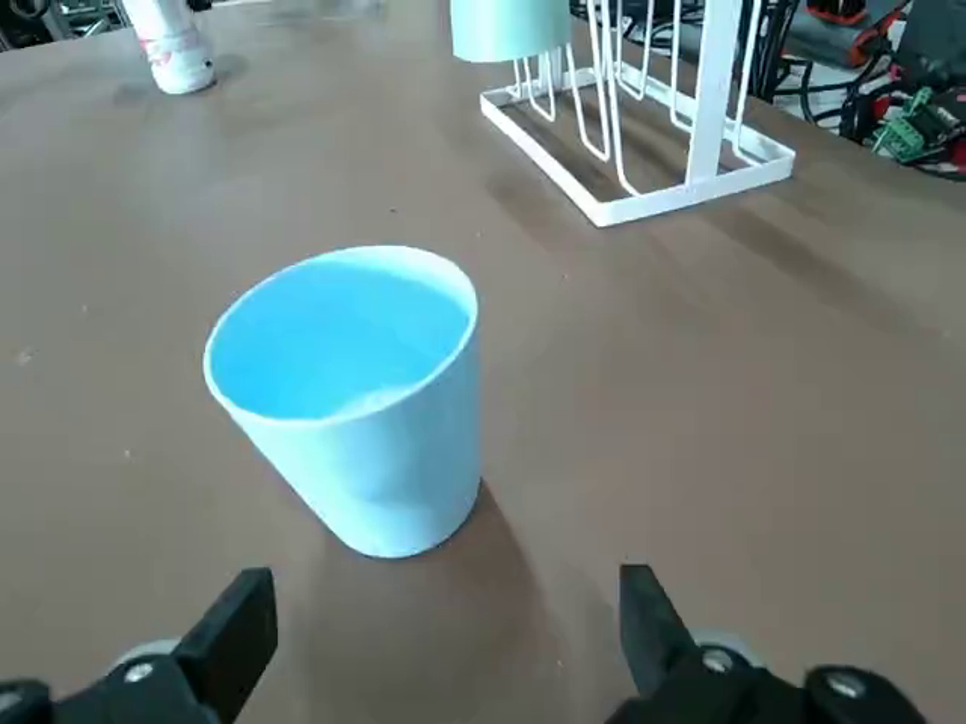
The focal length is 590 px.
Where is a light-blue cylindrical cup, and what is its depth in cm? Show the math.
Position in the image: (343, 365)
Edge pixels: (339, 251), (344, 542)
Span in pixels = sqrt((344 - 339)^2 + (542 - 251)^2) = 291 px
True span: about 9.8 cm
Depth = focal length * true span / span in pixels = 590 * 9.8 / 291 = 19.9 cm
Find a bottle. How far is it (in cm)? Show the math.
Position in the image: (175, 49)
Edge pixels: (144, 52), (197, 30)
Span in pixels = sqrt((197 - 144)^2 + (52 - 30)^2) = 57 px
True span: about 6.2 cm
Depth = focal length * true span / span in pixels = 590 * 6.2 / 57 = 64.2 cm
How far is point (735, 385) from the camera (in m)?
0.238
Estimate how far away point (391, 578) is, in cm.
19.5
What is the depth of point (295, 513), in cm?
21.9
